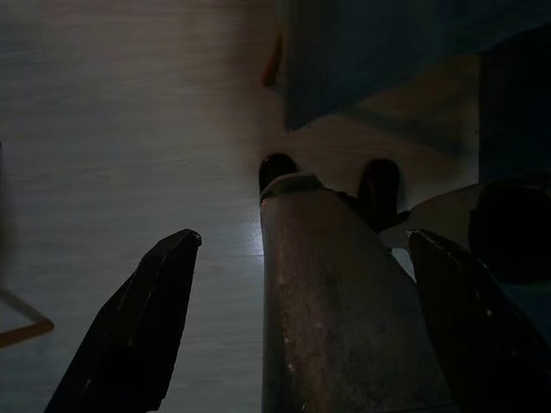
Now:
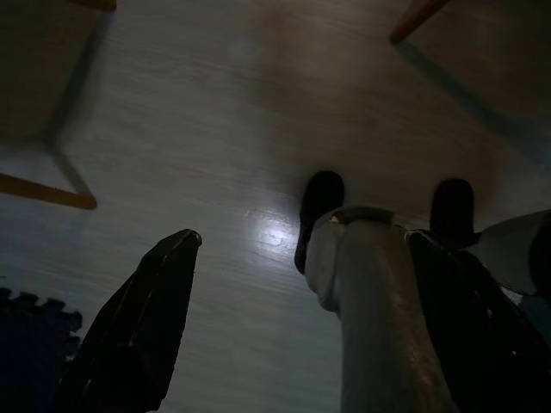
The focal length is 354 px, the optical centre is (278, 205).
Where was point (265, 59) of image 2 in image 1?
[155, 142]
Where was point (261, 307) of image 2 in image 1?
[239, 361]
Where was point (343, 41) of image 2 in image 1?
[220, 101]
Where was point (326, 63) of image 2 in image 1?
[212, 126]
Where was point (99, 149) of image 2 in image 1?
[36, 275]
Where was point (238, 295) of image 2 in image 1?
[214, 358]
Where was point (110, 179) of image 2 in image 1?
[58, 298]
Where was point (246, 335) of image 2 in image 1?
[235, 389]
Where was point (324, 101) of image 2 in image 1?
[223, 161]
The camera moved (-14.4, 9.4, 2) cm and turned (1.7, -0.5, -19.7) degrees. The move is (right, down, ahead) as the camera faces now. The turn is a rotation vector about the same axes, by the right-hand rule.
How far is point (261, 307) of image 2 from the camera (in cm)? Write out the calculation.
Same point in image 1: (239, 361)
Lens distortion: small
Without the rotation = (239, 361) rotated by (-1.7, 0.5, 19.7) degrees = (189, 351)
Parallax in x = 189 - 261 = -72 px
Pixels from centre = 189 - 278 = -89 px
Depth = (focal length · move right - pixels from centre · move ahead) / parallax = (354 · (-14.4) - (-89) · 2) / (-72) = (-5097.6 - (-178)) / (-72) = -4919.6 / (-72) = 68.3 cm
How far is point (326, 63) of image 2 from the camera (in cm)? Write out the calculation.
Same point in image 1: (212, 126)
Lens distortion: small
Without the rotation = (212, 126) rotated by (-1.7, 0.5, 19.7) degrees = (244, 120)
Parallax in x = 244 - 326 = -82 px
Pixels from centre = 244 - 278 = -34 px
Depth = (focal length · move right - pixels from centre · move ahead) / parallax = (354 · (-14.4) - (-34) · 2) / (-82) = (-5097.6 - (-68)) / (-82) = -5029.6 / (-82) = 61.3 cm
